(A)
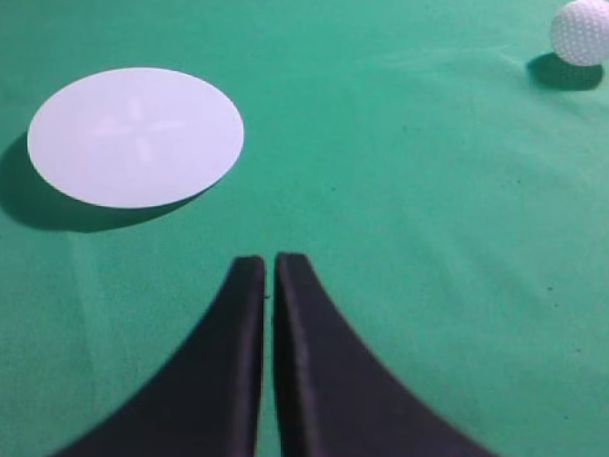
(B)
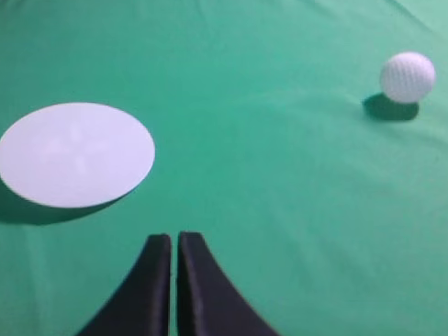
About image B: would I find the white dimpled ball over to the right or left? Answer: right
